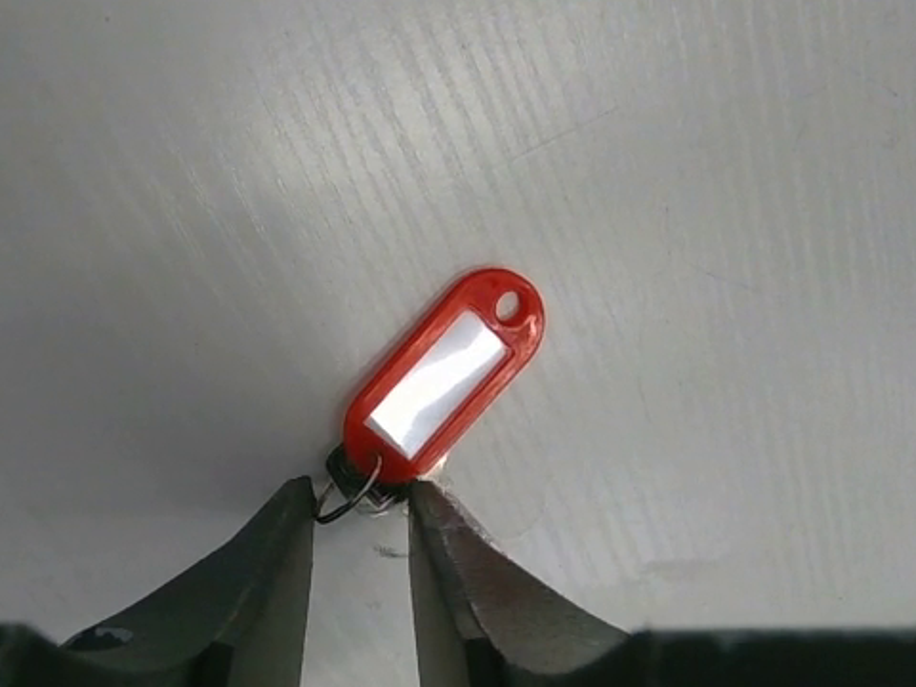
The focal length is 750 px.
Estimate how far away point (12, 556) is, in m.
0.143
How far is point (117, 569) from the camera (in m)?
0.149
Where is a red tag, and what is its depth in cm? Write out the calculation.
Location: (466, 350)
Edge pixels: (358, 471), (527, 281)
Span in the image = √((527 - 358)² + (471 - 281)²) = 254 px
True span ≈ 5.0 cm
Distance from the camera = focal length × true span / span in the image = 750 × 5.0 / 254 = 14.8 cm
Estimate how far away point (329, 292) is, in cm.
13.9
